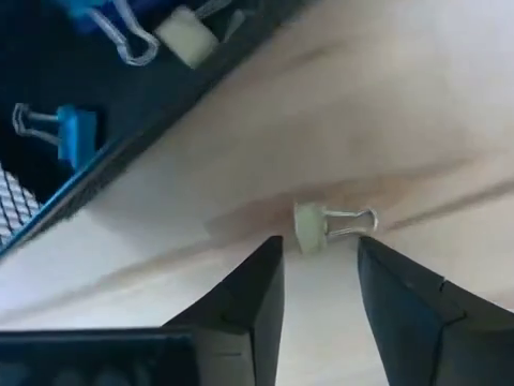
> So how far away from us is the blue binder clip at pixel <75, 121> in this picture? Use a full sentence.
The estimated depth of the blue binder clip at pixel <75, 121> from the camera is 97 millimetres.
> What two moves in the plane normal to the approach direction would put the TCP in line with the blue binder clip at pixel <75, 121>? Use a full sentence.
Before approaching the blue binder clip at pixel <75, 121>, the arm must first move 72 millimetres to the left and 41 millimetres up.
